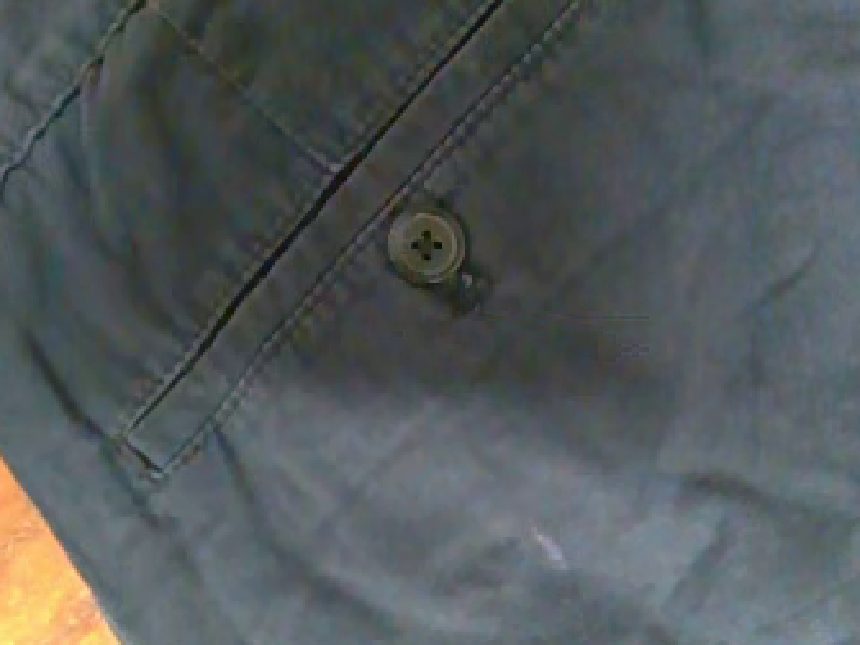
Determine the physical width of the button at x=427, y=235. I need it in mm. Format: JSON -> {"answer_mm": 15}
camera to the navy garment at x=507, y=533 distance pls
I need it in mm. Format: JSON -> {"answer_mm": 166}
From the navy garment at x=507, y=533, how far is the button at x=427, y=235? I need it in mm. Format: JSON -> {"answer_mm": 61}
